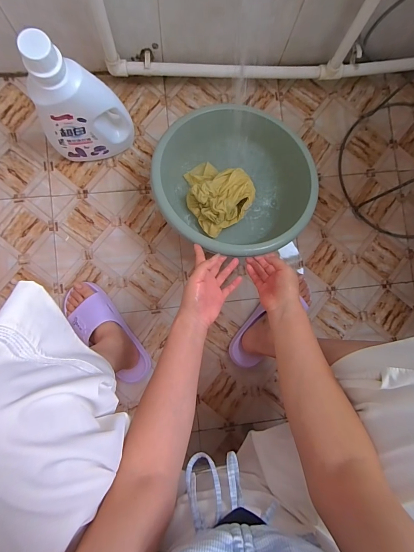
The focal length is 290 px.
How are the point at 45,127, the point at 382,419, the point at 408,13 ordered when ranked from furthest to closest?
the point at 408,13, the point at 45,127, the point at 382,419

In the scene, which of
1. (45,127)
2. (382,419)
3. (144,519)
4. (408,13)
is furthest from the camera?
(408,13)

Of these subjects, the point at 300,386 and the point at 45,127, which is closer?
the point at 300,386

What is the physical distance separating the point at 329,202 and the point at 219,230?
1.038 feet

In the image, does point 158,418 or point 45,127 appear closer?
point 158,418

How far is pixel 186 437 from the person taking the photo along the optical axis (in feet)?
1.24

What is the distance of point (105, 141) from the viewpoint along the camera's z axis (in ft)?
2.07

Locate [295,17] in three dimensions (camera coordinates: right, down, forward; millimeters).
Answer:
(193, -560, 618)

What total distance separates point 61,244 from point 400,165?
2.926 ft

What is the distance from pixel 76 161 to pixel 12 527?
2.258ft

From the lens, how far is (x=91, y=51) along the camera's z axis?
2.113 ft

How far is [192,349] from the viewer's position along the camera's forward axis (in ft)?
1.42

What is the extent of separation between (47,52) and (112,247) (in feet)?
1.24

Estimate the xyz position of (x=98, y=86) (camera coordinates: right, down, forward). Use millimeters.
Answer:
(-198, -345, 519)

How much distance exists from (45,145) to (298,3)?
2.093 feet

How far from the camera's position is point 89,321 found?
61.7 centimetres

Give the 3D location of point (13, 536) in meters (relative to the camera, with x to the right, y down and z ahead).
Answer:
(-0.162, 0.218, 0.238)

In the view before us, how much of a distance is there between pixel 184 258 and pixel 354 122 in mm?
575

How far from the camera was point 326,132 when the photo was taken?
750 millimetres

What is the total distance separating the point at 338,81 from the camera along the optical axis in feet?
2.49

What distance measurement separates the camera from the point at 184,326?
44.2 cm

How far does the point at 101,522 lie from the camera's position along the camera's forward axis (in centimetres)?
27.7

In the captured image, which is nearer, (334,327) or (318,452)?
(318,452)
